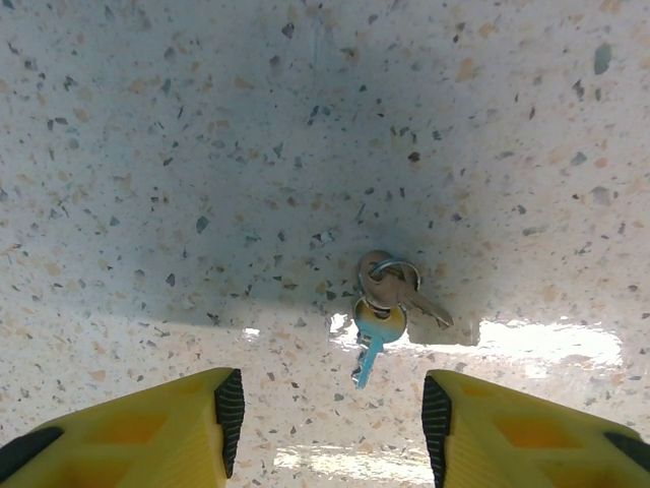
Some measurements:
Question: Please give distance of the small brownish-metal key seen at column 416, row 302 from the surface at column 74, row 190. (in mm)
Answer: Measured point to point, the small brownish-metal key seen at column 416, row 302 and the surface at column 74, row 190 are 91 millimeters apart.

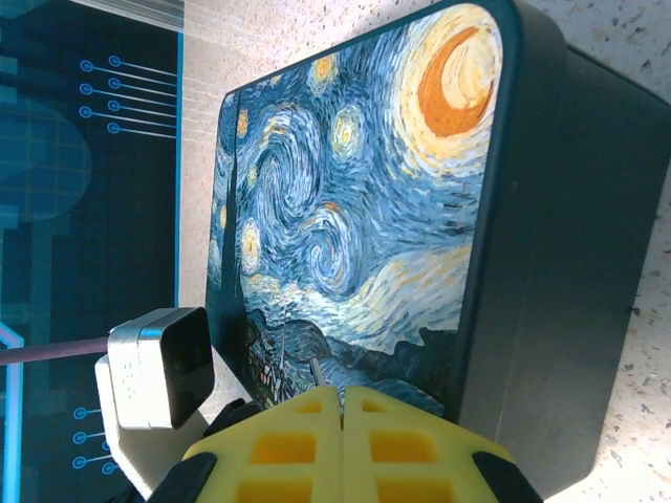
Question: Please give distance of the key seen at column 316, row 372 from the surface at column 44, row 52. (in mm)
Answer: Measured point to point, the key seen at column 316, row 372 and the surface at column 44, row 52 are 741 millimeters apart.

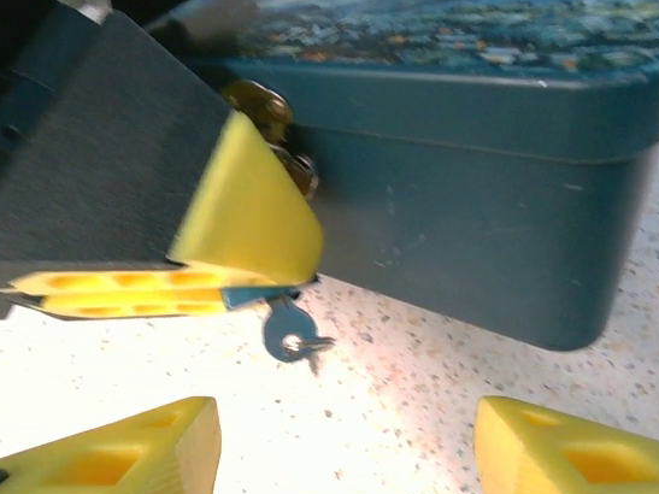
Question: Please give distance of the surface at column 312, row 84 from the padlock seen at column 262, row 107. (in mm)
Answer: Measured point to point, the surface at column 312, row 84 and the padlock seen at column 262, row 107 are 18 millimeters apart.

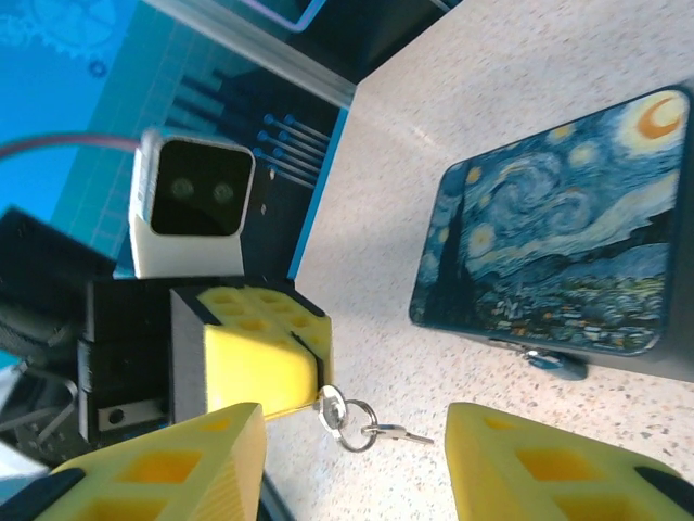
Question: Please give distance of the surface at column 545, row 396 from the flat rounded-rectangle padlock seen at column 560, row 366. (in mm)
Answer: Measured point to point, the surface at column 545, row 396 and the flat rounded-rectangle padlock seen at column 560, row 366 are 40 millimeters apart.

